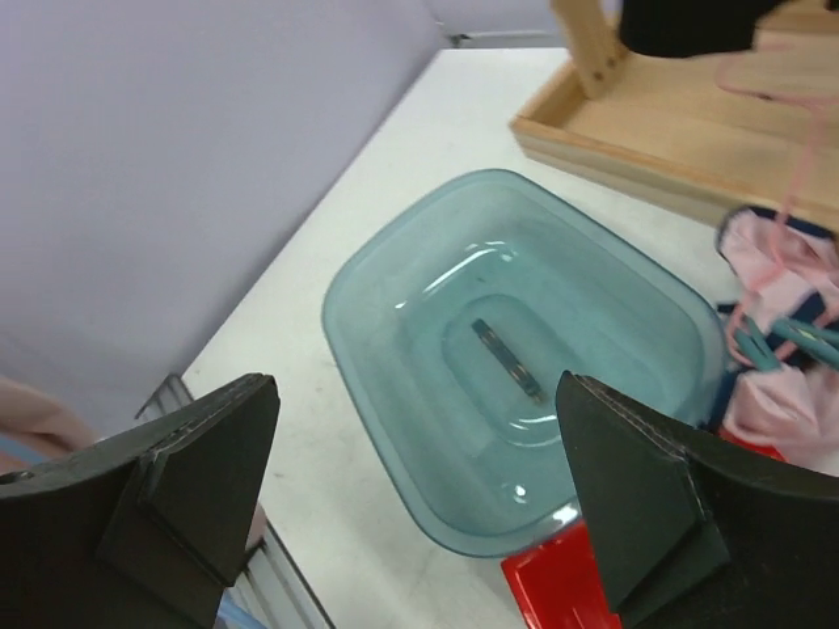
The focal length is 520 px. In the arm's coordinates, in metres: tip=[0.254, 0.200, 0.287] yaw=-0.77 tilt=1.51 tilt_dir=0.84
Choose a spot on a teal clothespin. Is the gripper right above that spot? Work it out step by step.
Teal clothespin: at (817, 341)
Spot straight below the gripper: (637, 553)
Error right in the picture ≈ 0.141 m
Error up in the picture ≈ 0.093 m
Picture right, in the arm's axes = (cos(yaw), sin(yaw)) = (cos(-0.77), sin(-0.77)) = (0.718, -0.696)
Picture up, in the arm's axes = (-sin(yaw), cos(yaw)) = (0.696, 0.718)
Move = error right × picture right + error up × picture up = 0.141 × (0.718, -0.696) + 0.093 × (0.696, 0.718) = (0.166, -0.031) m
Goal = tip + move = (0.254, 0.200) + (0.166, -0.031) = (0.420, 0.169) m
Distance to move = √(0.166² + (-0.031)²) = 0.169 m
Lined up (within 0.02 m)? 0.169 ≥ 0.02, so no
